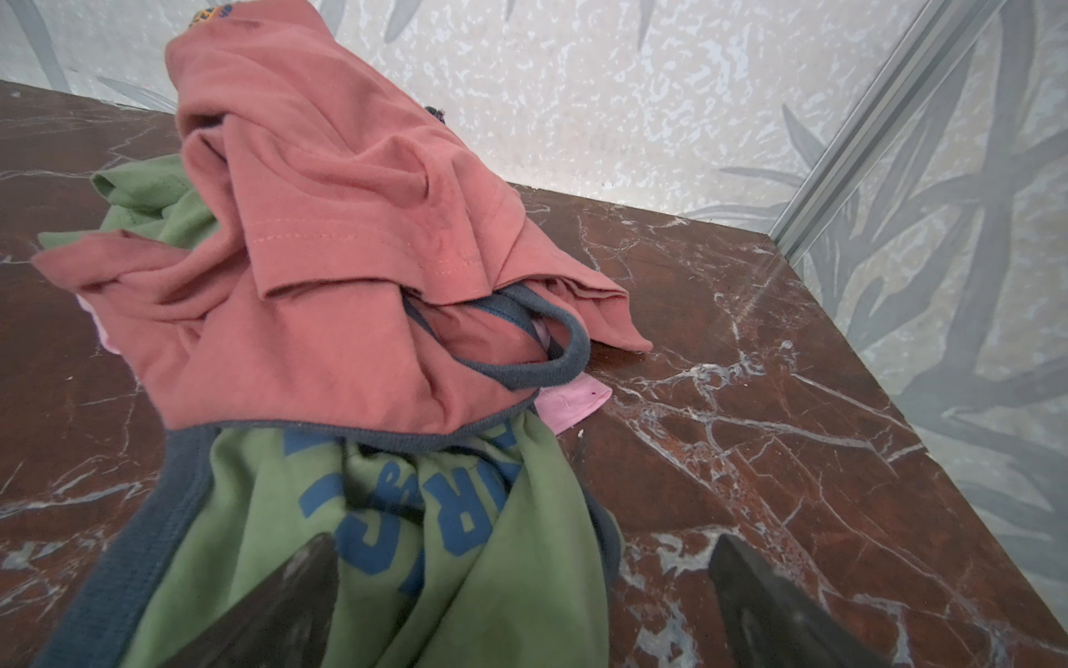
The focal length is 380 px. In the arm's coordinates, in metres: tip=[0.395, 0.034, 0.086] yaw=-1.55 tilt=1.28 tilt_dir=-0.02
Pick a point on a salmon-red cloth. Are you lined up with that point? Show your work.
Salmon-red cloth: at (261, 325)
Spot straight below the gripper: (502, 585)
Gap right in the image ~ -0.085 m
Gap up in the image ~ 0.058 m
Image right, in the arm's axes = (cos(yaw), sin(yaw)) = (cos(-1.55), sin(-1.55)) = (0.021, -1.000)
Image up, in the arm's axes = (-sin(yaw), cos(yaw)) = (1.000, 0.021)
Move = gap right * image right + gap up * image up = -0.085 * (0.021, -1.000) + 0.058 * (1.000, 0.021) = (0.056, 0.086) m
New position = tip + move = (0.395, 0.034) + (0.056, 0.086) = (0.451, 0.120) m
Distance to move = sqrt(0.056**2 + 0.086**2) = 0.103 m
Lined up (within 0.02 m)? 0.103 >= 0.02, so no
